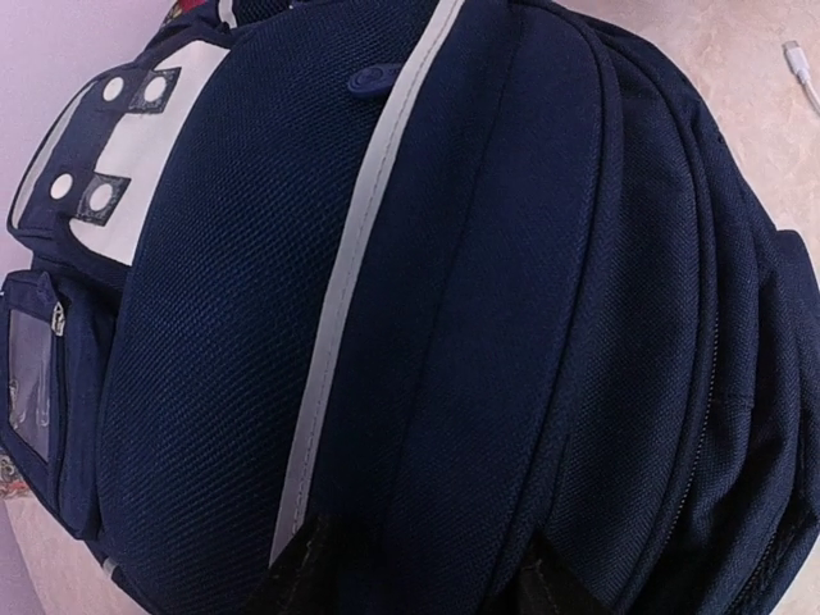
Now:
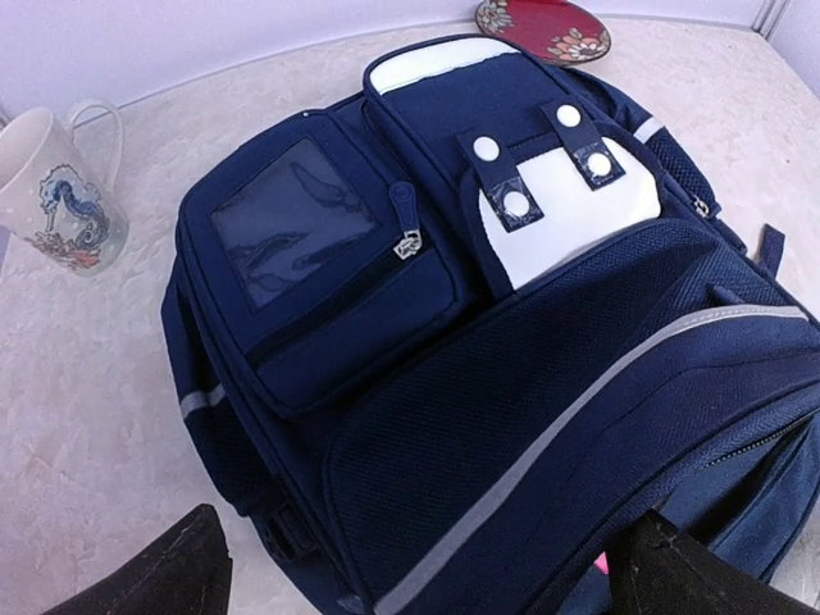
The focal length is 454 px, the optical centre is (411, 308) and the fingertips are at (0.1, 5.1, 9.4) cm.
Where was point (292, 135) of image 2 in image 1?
[5, 313]
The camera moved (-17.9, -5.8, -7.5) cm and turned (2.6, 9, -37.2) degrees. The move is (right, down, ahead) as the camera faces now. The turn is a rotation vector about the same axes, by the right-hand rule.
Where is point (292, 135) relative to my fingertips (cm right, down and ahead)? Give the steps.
Match in image 1: (5, 313)
Lens distortion: too large to triangulate
Depth by eye ≈ 26.0 cm
Right of the camera ≈ -7.3 cm
Down from the camera ≈ -10.7 cm
From the fingertips = (right, down, depth) − fingertips = (-7.3, -10.7, 26.0) − (0.1, 5.1, 9.4) = (-7.4, -15.8, 16.6) cm
Is that point where the fingertips would close? no
